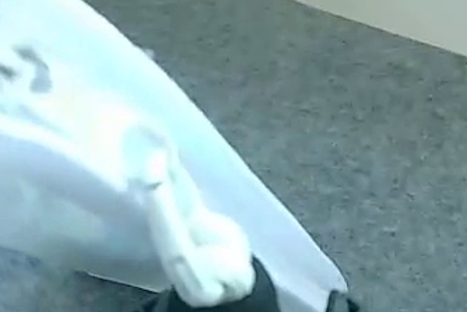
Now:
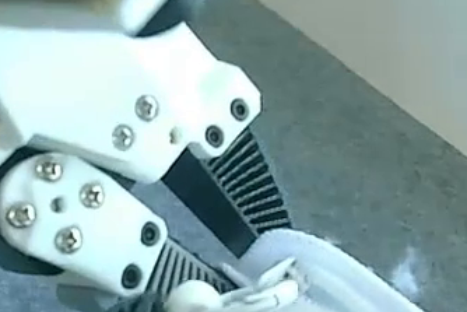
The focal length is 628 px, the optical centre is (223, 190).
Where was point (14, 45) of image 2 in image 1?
out of view
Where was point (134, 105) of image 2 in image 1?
out of view
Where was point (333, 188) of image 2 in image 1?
[329, 182]
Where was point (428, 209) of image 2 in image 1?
out of view
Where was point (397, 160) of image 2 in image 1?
[404, 105]
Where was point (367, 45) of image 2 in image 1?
out of view
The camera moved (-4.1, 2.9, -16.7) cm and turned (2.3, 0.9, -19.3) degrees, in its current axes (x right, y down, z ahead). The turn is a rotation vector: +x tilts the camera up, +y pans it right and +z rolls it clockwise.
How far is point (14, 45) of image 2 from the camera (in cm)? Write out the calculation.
Match in image 1: out of view, so can't triangulate
Depth by eye ≈ 12.4 cm
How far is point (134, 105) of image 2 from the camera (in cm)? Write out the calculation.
Match in image 1: out of view, so can't triangulate
Depth by eye ≈ 14.4 cm
